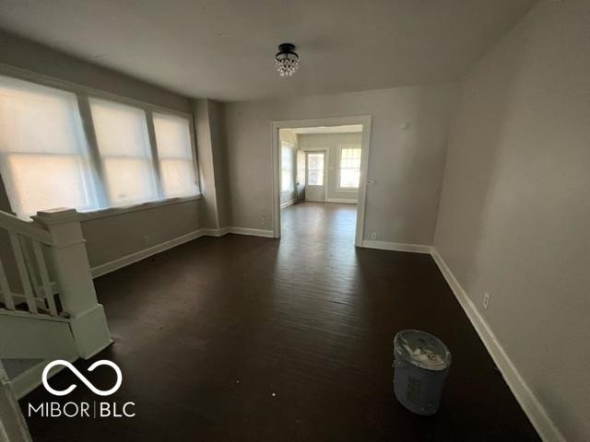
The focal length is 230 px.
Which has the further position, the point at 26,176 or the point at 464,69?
the point at 464,69

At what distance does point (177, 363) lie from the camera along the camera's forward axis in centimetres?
165

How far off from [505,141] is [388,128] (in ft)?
6.12

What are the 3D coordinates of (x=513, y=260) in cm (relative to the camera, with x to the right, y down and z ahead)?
(148, 27, 158)

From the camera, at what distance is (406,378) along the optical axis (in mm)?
1308

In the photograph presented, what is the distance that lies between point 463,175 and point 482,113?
64 cm

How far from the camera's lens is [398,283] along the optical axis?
275cm

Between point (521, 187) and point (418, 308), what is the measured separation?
1.33 meters

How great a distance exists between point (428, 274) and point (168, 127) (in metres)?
4.32

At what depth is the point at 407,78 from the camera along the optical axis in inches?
117

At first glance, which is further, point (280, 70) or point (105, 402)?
point (280, 70)

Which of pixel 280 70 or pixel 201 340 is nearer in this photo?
pixel 201 340

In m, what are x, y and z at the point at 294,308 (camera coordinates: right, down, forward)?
(0.00, 0.86, 2.27)

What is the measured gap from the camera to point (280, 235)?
15.0 ft

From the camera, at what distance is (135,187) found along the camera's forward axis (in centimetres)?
325

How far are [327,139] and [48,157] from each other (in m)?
7.15

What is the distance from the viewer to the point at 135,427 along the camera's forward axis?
1.25 metres

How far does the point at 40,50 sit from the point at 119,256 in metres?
2.29

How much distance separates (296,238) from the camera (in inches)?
175

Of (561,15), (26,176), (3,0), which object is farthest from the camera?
(26,176)

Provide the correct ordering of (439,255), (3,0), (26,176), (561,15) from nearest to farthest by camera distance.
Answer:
(561,15), (3,0), (26,176), (439,255)

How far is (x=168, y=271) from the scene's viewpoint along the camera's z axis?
3.07 m

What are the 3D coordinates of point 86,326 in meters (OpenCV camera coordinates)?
(-1.47, 0.75, 1.65)
